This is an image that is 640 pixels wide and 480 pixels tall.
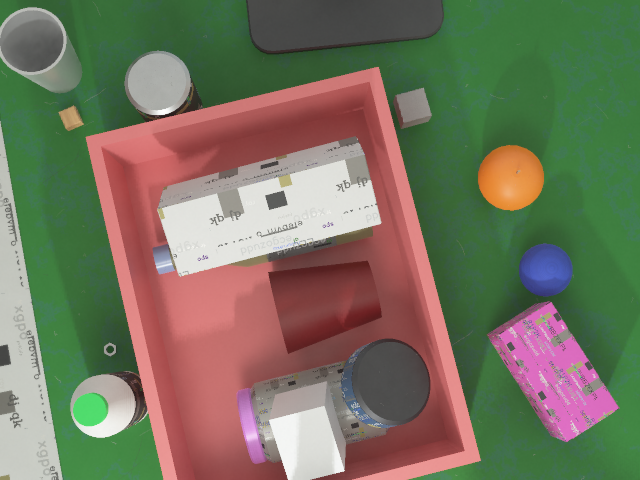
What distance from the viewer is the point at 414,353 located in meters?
0.97

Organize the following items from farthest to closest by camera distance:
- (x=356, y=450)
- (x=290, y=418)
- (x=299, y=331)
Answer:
(x=356, y=450), (x=299, y=331), (x=290, y=418)

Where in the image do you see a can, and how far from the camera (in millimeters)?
(385, 383), 952 millimeters

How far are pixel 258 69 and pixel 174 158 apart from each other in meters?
0.14

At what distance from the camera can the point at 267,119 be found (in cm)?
103.6

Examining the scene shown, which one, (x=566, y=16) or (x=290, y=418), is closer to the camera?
(x=290, y=418)

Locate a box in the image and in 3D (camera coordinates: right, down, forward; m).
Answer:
(553, 371), at (0.239, 0.135, 1.006)

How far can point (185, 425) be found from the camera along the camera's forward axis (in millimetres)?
1062

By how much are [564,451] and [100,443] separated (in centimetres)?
50.3

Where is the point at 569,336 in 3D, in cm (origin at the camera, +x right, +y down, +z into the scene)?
(25.6, 9.9, 101.0)

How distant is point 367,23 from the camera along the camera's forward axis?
1.10 metres

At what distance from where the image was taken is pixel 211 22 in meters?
1.11

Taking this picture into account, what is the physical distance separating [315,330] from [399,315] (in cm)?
11.9

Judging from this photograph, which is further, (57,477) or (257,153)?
(57,477)

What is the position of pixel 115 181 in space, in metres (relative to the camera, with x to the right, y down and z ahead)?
(-0.210, -0.060, 1.011)

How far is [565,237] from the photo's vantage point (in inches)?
42.94

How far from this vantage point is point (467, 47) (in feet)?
3.65

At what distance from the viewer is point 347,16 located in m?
1.10

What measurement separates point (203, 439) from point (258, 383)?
102mm
